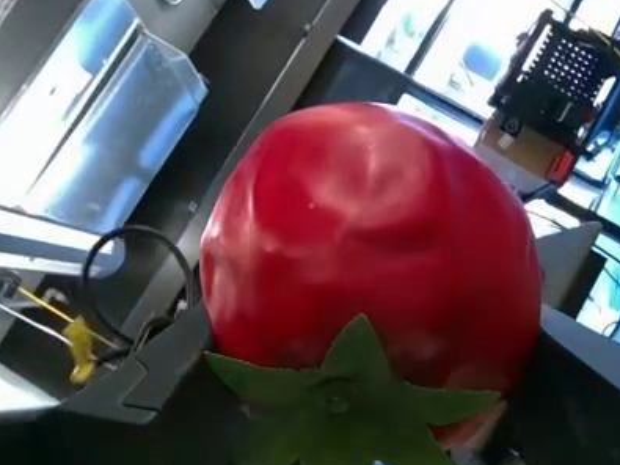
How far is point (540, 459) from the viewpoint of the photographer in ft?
0.285

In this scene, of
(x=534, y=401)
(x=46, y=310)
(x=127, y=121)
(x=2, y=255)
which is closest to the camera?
(x=534, y=401)

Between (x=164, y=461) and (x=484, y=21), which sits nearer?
(x=164, y=461)

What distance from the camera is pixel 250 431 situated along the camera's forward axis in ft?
0.267

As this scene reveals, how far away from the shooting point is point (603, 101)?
7.221 ft

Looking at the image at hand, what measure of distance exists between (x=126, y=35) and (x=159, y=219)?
4.092ft

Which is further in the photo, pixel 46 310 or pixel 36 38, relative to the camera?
pixel 46 310

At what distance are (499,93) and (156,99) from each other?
1774mm

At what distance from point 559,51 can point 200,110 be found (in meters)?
2.196

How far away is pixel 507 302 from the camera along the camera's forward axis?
2.96 inches

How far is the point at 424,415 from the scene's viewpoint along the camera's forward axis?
0.077 m

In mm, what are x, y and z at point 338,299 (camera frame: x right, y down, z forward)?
(4, 9, 69)

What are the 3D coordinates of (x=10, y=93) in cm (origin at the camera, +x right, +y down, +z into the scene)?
(-112.4, -52.2, 194.2)

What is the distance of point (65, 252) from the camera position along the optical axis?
237.1cm

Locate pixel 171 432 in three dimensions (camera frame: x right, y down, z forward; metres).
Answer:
(-0.018, 0.026, 0.067)

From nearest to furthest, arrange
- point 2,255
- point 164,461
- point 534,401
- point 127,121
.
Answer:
point 164,461 → point 534,401 → point 2,255 → point 127,121

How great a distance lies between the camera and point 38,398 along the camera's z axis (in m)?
3.267

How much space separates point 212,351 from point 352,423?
0.081ft

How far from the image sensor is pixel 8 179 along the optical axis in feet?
7.371

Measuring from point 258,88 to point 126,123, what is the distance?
1007 mm

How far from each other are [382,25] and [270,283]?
376.8 centimetres

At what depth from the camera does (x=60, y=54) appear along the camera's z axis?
2178mm

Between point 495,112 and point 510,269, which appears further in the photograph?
point 495,112
